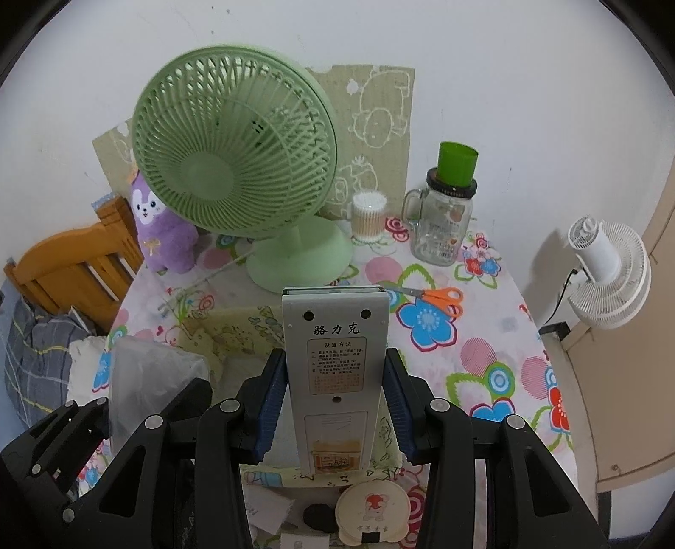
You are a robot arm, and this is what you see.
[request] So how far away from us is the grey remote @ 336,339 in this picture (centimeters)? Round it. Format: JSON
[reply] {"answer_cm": 10}
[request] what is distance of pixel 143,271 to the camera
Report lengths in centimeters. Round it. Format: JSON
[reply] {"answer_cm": 43}
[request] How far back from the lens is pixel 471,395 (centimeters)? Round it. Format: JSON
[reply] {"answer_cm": 25}
